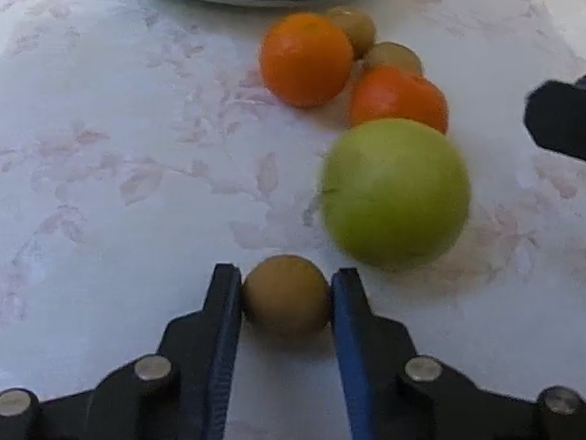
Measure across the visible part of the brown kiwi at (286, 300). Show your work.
Physical span: about 2.4 cm
Edges: (282, 254), (291, 344)
Apparent span = sqrt((291 - 282)^2 + (344 - 254)^2) = 90 px
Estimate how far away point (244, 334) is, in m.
0.126
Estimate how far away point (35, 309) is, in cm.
11.8
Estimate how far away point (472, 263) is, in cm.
15.1
